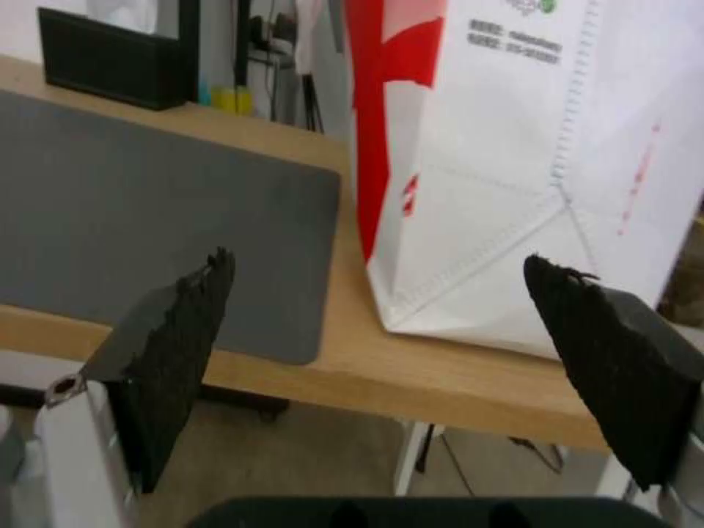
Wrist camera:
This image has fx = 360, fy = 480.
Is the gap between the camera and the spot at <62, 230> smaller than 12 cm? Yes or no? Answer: No
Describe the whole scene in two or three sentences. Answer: A robot gripper with two dark, rough-edged fingers is held over a light wooden table. On the table are a dark grey mat and a large white bag with red markings, with a black object near the back edge. A floor and some cables can be seen below the table.
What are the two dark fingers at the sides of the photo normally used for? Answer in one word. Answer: Gripping
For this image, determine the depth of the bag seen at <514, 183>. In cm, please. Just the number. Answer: 22.6
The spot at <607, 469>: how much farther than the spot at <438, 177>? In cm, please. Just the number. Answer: 11.4
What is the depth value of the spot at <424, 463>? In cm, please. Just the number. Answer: 115.6
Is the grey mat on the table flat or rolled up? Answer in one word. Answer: Flat
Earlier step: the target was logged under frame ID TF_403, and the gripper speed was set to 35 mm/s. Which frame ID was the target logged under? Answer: TF_403
